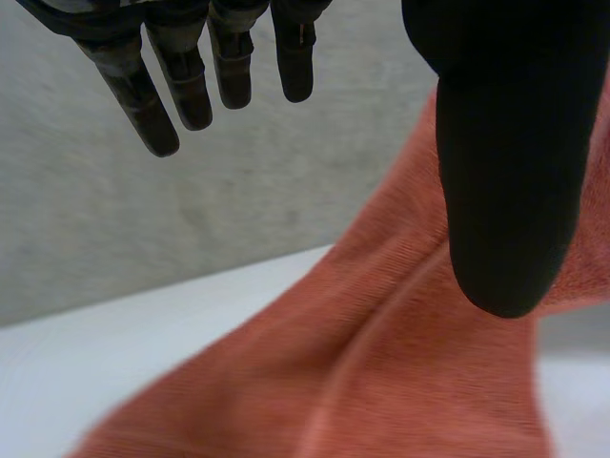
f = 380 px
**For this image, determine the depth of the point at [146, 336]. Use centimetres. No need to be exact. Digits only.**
42

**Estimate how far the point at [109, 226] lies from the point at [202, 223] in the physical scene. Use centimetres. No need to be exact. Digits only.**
14

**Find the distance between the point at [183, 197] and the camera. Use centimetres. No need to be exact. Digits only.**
62

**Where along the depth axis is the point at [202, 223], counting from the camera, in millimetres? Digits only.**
640

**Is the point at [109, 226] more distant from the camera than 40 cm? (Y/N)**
Y

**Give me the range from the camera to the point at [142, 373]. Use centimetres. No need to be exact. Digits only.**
34

